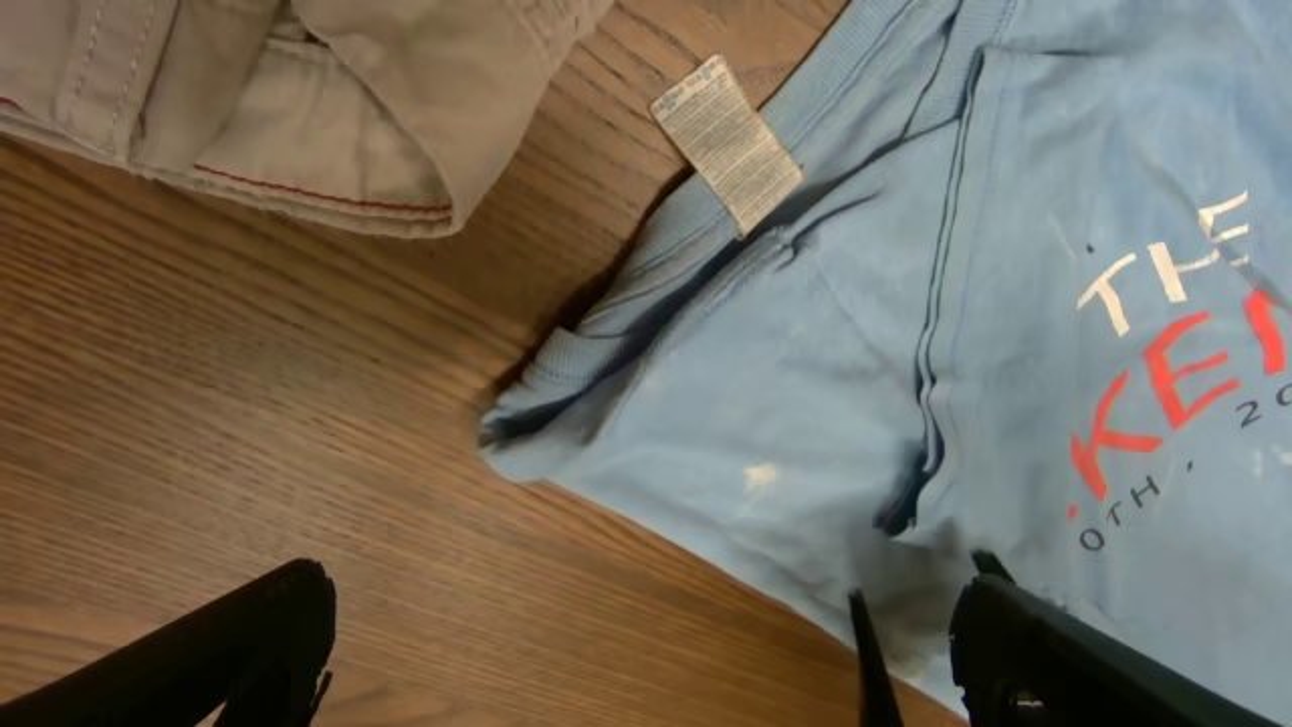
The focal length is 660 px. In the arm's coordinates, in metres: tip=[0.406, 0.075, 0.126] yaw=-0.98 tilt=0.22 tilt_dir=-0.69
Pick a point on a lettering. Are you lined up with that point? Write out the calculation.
Lettering: pixel (1163, 374)
Where the gripper would land: (560, 315)
Gap right in the picture ~ 0.252 m
Gap up in the picture ~ -0.039 m
Picture right, in the arm's axes = (cos(yaw), sin(yaw)) = (cos(-0.98), sin(-0.98)) = (0.557, -0.830)
Picture up, in the arm's axes = (-sin(yaw), cos(yaw)) = (0.830, 0.557)
Move = gap right * picture right + gap up * picture up = 0.252 * (0.557, -0.830) + (-0.039) * (0.830, 0.557) = (0.108, -0.231) m
Target = tip + move = (0.406, 0.075) + (0.108, -0.231) = (0.514, -0.156) m
Length of the move = sqrt(0.108**2 + (-0.231)**2) = 0.255 m
Lined up (within 0.02 m)? 0.255 >= 0.02, so no
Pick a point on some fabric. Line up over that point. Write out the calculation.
Fabric: pixel (326, 110)
Where the gripper would land: (560, 315)
Gap right in the picture ~ -0.051 m
Gap up in the picture ~ 0.064 m
Picture right, in the arm's axes = (cos(yaw), sin(yaw)) = (cos(-0.98), sin(-0.98)) = (0.557, -0.830)
Picture up, in the arm's axes = (-sin(yaw), cos(yaw)) = (0.830, 0.557)
Move = gap right * picture right + gap up * picture up = -0.051 * (0.557, -0.830) + 0.064 * (0.830, 0.557) = (0.025, 0.078) m
Target = tip + move = (0.406, 0.075) + (0.025, 0.078) = (0.431, 0.153) m
Length of the move = sqrt(0.025**2 + 0.078**2) = 0.082 m
Lined up before the move (within 0.02 m)? 0.082 >= 0.02, so no
